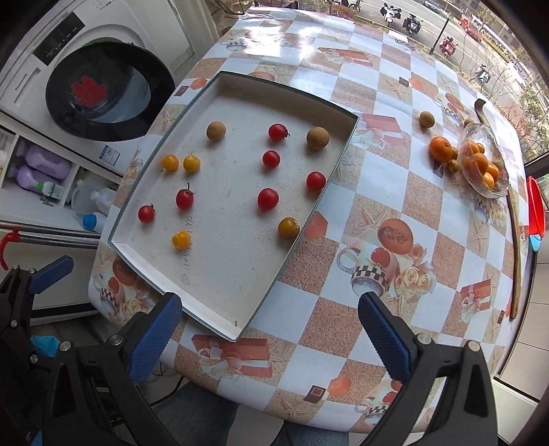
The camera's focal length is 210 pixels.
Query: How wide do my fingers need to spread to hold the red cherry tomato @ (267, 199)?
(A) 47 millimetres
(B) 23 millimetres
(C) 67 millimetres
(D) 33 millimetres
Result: (B)
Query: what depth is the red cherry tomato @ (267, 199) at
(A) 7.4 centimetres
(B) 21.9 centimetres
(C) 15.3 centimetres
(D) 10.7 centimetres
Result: (B)
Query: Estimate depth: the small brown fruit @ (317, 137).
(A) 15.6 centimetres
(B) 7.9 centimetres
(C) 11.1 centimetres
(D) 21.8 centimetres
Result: (D)
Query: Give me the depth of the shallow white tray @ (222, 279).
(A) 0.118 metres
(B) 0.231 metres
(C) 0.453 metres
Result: (B)
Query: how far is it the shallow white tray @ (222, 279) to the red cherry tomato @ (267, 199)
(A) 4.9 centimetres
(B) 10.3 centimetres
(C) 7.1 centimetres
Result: (B)
